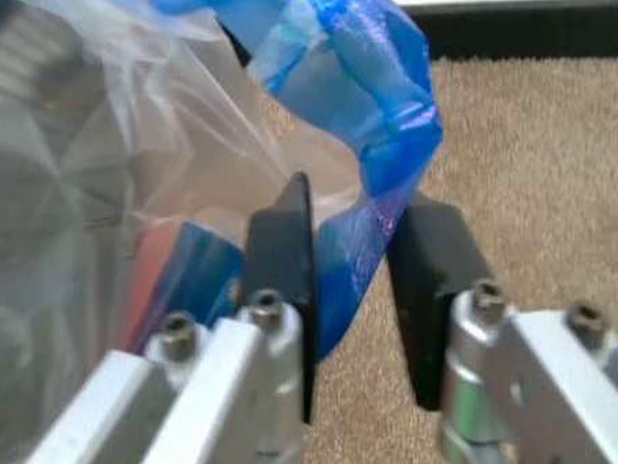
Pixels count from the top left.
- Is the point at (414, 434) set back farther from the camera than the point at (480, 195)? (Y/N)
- N.
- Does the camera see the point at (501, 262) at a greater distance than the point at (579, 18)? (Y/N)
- N.
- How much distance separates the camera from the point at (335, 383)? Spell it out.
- Twelve inches.
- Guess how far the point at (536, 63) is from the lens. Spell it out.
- Eighteen inches.
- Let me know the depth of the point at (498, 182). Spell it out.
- Fifteen inches.
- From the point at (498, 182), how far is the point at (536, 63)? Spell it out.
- Five inches.
